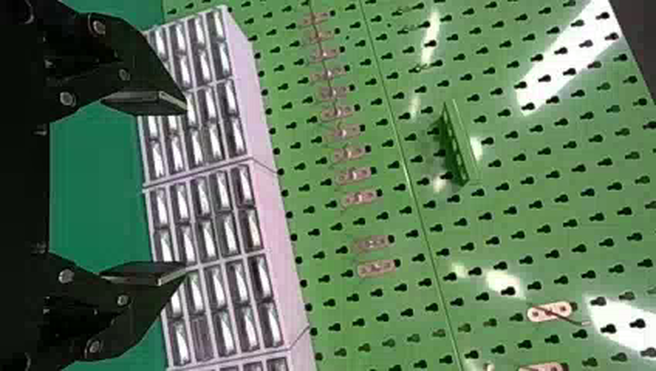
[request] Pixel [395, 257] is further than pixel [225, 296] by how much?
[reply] 5 in.
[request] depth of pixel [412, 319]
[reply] Estimated at 26 in.
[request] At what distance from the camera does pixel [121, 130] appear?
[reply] Approximately 24 in.
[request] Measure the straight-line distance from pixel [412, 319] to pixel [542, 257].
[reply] ~11 in
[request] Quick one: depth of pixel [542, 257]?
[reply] It's about 25 in away.
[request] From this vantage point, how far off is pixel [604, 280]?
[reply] I'd estimate 24 in.
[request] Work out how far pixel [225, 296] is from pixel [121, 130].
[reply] roughly 14 in
